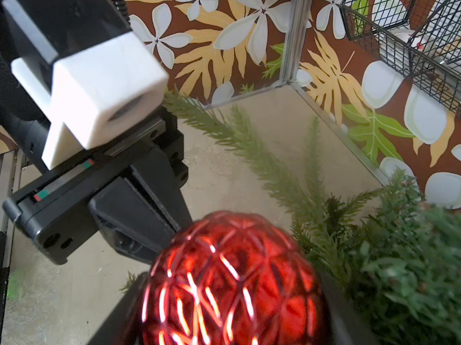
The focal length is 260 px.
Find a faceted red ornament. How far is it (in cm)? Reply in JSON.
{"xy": [234, 306], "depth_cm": 6.1}
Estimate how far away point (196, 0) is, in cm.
57.1
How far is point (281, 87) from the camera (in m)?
0.788
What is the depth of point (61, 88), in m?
0.084
